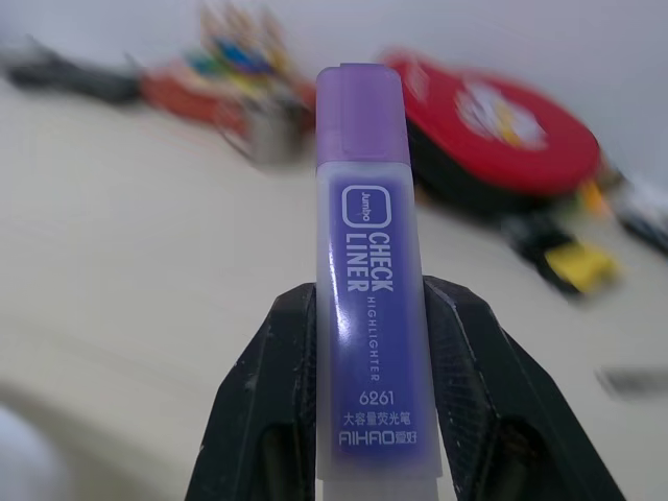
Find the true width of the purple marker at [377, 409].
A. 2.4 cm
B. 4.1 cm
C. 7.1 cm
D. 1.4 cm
A
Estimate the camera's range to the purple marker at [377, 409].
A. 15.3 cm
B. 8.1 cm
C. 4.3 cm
B
